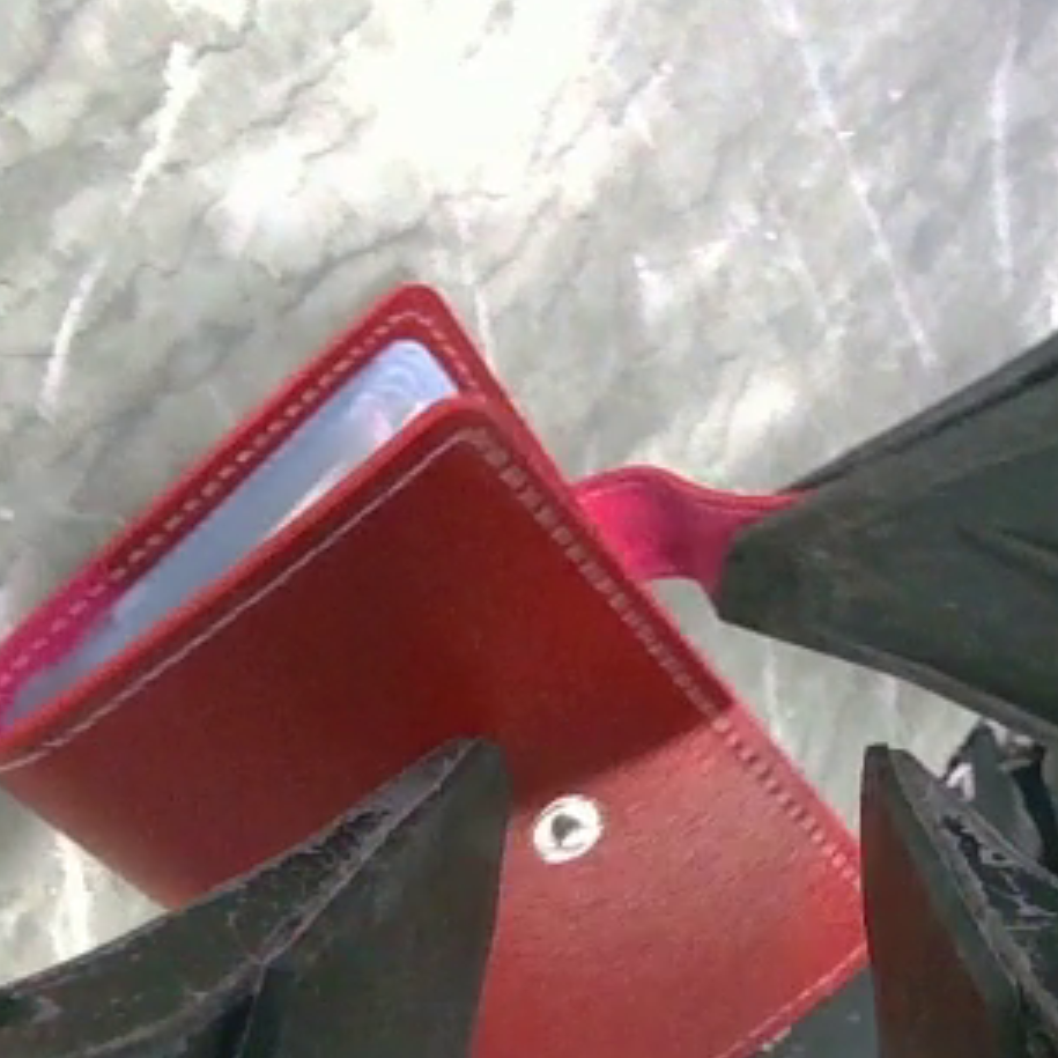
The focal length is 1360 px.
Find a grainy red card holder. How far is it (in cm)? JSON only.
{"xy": [216, 692], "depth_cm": 14.2}
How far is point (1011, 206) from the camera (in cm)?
29.4
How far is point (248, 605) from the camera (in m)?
0.14
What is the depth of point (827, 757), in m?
0.27
